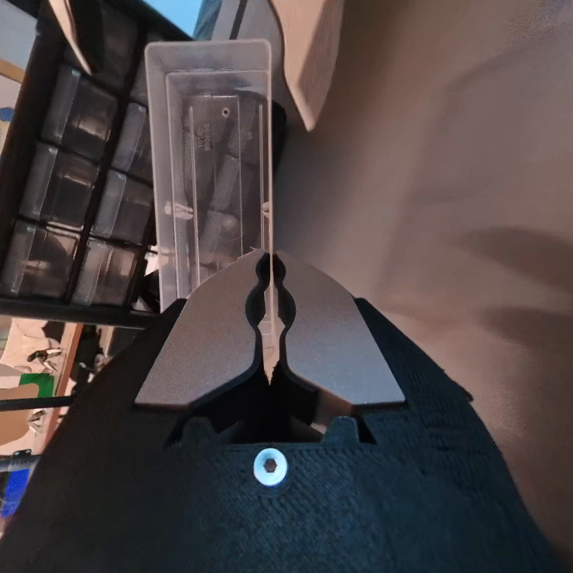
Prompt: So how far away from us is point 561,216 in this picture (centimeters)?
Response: It's about 13.1 centimeters away.

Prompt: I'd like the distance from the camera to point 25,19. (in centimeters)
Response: 298.3 centimeters, roughly.

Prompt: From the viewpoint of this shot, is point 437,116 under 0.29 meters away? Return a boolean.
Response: true

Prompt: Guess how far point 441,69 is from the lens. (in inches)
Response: 7.3 inches or so.

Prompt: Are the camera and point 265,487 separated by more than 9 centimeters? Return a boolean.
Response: false

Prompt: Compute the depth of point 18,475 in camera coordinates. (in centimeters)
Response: Around 195.9 centimeters.

